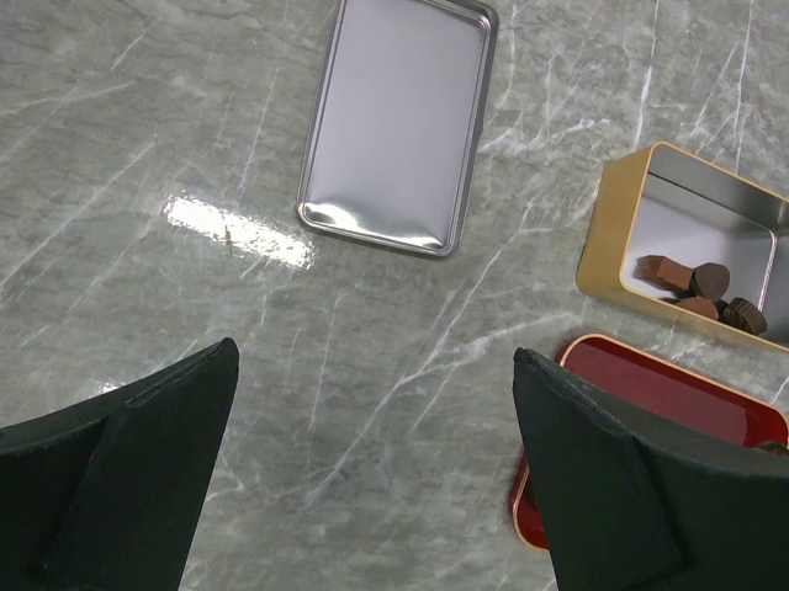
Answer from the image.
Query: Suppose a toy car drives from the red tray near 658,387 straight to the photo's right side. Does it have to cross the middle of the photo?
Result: no
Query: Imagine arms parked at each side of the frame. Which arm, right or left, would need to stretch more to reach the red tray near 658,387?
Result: left
